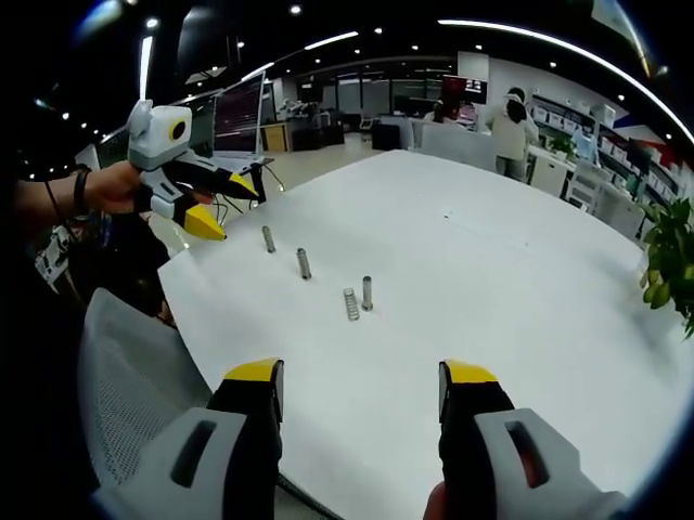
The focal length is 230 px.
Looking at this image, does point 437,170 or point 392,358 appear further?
point 437,170

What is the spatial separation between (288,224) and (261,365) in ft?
1.575

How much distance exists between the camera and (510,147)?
173.8 cm

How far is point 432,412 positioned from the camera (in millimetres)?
209

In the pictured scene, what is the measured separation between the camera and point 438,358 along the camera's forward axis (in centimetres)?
26.2

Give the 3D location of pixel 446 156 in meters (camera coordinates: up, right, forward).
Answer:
(0.610, 0.506, 1.115)

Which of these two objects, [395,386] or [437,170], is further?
[437,170]

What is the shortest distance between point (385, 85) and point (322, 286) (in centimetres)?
570.2

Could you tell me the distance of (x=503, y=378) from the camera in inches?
8.80

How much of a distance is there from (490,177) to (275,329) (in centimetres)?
97.5

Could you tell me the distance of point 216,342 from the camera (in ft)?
0.936

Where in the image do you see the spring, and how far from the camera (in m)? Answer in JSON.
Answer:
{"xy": [351, 303], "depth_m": 0.338}

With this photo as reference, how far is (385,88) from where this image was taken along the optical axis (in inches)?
163.85

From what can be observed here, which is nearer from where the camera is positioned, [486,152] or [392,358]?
[392,358]

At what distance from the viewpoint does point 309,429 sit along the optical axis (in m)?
0.200

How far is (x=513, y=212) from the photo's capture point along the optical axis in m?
0.557

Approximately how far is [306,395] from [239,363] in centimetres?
10.7

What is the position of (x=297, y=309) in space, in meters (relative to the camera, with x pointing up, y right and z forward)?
(-0.067, -0.088, 0.336)
